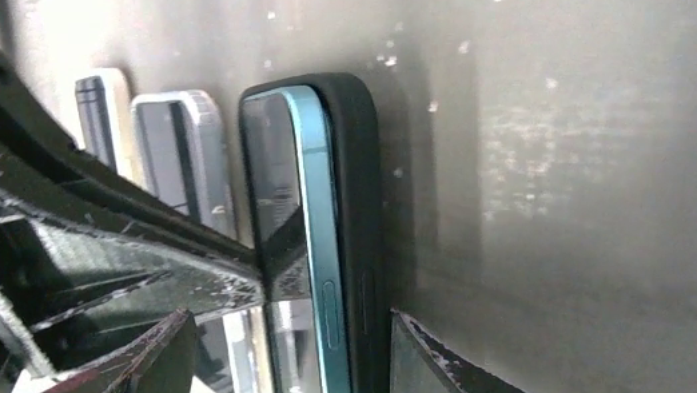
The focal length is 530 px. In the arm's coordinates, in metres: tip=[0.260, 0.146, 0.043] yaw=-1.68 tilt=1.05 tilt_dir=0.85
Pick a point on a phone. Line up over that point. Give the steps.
Phone: pixel (307, 126)
Where the gripper would land: (297, 320)
Offset right in the image ≈ 0.006 m
Offset up in the image ≈ 0.055 m
Image right, in the arm's axes = (cos(yaw), sin(yaw)) = (cos(-1.68), sin(-1.68)) = (-0.109, -0.994)
Image up, in the arm's axes = (-sin(yaw), cos(yaw)) = (0.994, -0.109)
Move = offset right × image right + offset up × image up = 0.006 × (-0.109, -0.994) + 0.055 × (0.994, -0.109) = (0.054, -0.012) m
Goal = tip + move = (0.260, 0.146) + (0.054, -0.012) = (0.314, 0.134) m
Length of the move = √(0.054² + (-0.012)²) = 0.055 m
Already lined up (within 0.02 m)? 0.055 ≥ 0.02, so no
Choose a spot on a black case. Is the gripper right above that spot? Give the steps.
Black case: pixel (346, 99)
Where the gripper would land: (297, 320)
Offset right in the image ≈ 0.007 m
Offset up in the image ≈ 0.061 m
Image right, in the arm's axes = (cos(yaw), sin(yaw)) = (cos(-1.68), sin(-1.68)) = (-0.109, -0.994)
Image up, in the arm's axes = (-sin(yaw), cos(yaw)) = (0.994, -0.109)
Move = offset right × image right + offset up × image up = 0.007 × (-0.109, -0.994) + 0.061 × (0.994, -0.109) = (0.060, -0.014) m
Goal = tip + move = (0.260, 0.146) + (0.060, -0.014) = (0.320, 0.132) m
Length of the move = √(0.060² + (-0.014)²) = 0.062 m
Lined up (within 0.02 m)? 0.062 ≥ 0.02, so no
